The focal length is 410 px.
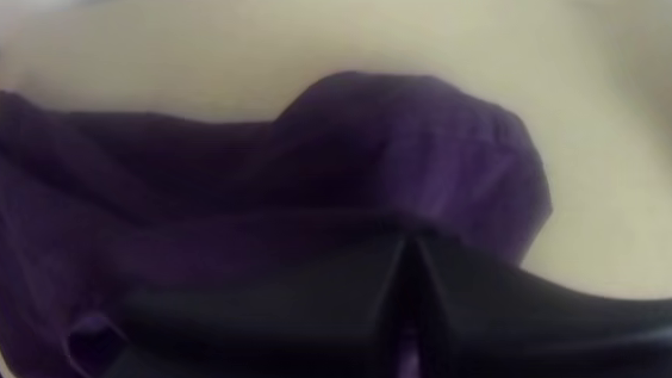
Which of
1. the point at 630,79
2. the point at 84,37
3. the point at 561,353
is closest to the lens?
the point at 561,353

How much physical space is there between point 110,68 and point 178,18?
0.085m

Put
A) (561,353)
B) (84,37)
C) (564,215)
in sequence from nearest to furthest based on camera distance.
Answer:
1. (561,353)
2. (564,215)
3. (84,37)

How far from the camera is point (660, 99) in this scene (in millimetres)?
177

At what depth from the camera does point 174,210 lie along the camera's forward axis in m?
0.211

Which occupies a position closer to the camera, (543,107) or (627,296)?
(627,296)

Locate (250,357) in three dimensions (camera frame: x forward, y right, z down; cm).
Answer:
(4.3, -1.0, 1.9)

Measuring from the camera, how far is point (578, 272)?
0.155 metres

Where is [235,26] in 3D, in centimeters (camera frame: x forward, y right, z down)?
(31.6, -8.8, -13.1)

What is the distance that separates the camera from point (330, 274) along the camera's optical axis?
0.217ft

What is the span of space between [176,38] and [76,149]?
145 millimetres

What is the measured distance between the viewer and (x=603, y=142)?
178mm

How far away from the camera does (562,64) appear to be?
0.687 feet

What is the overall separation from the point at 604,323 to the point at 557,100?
0.198 meters

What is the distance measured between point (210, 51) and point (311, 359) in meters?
0.311

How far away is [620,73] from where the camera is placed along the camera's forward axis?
0.636ft

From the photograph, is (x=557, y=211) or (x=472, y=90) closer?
(x=557, y=211)

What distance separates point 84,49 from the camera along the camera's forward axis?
0.398 metres

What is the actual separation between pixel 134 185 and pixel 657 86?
0.318 metres

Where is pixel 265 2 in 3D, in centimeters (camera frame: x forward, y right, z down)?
(32.3, -6.6, -15.6)

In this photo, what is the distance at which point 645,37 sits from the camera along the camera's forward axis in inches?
7.86

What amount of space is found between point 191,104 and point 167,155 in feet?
0.216

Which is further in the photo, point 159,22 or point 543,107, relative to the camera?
point 159,22
